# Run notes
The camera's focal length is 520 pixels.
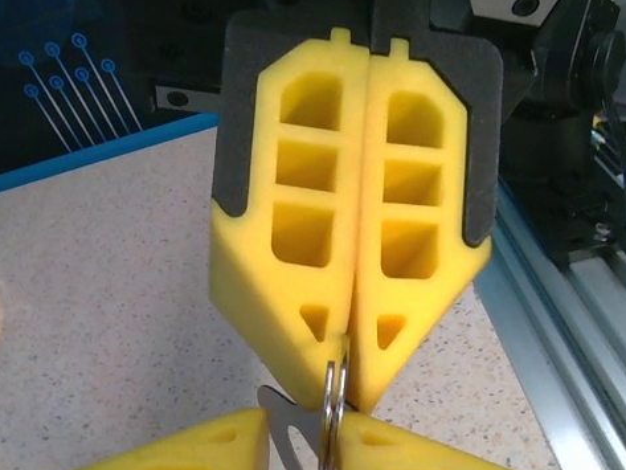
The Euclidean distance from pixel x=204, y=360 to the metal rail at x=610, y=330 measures 10.5 inches.
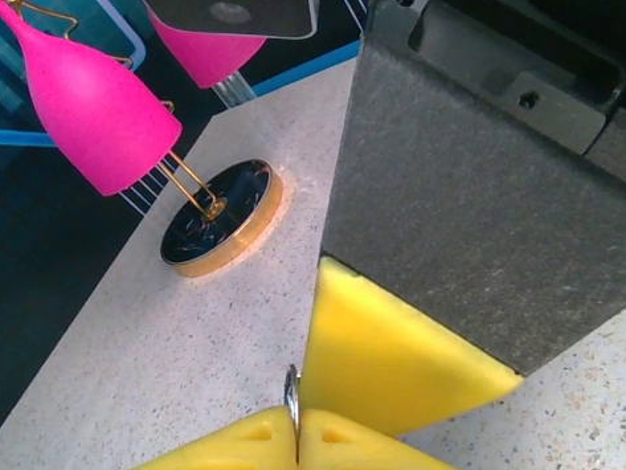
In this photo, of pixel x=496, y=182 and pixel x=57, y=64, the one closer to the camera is pixel x=496, y=182.
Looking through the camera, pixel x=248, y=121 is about 29.2 inches away.
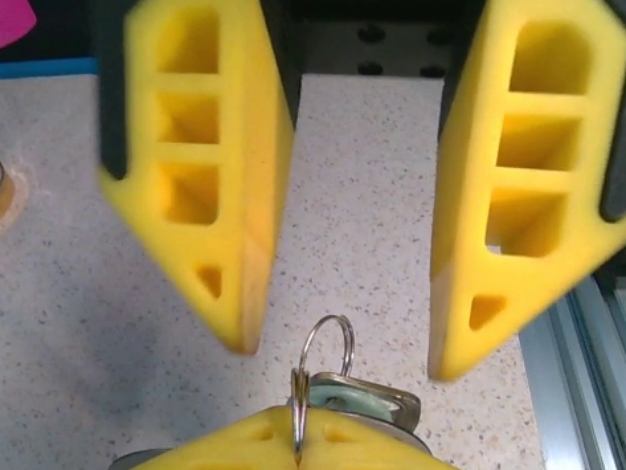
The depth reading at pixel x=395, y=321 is 13.0 inches.
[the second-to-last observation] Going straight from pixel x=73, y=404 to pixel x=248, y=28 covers 18.9 inches.
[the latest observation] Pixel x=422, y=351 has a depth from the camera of 12.3 inches.
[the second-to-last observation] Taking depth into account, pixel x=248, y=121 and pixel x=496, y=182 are 27.5 inches apart.
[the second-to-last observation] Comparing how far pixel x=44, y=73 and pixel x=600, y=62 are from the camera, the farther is pixel x=44, y=73.
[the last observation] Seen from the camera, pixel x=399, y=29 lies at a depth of 4.6 inches.
